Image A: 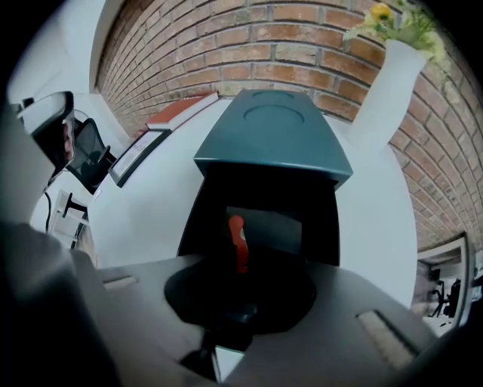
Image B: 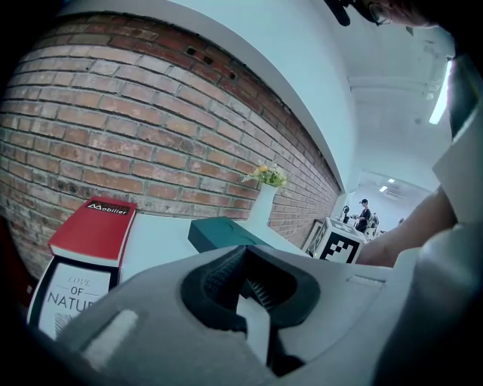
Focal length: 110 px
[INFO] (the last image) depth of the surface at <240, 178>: 53.6 cm
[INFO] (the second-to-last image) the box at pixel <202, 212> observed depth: 10.8 cm
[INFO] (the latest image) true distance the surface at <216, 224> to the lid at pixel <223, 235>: 5.5 cm
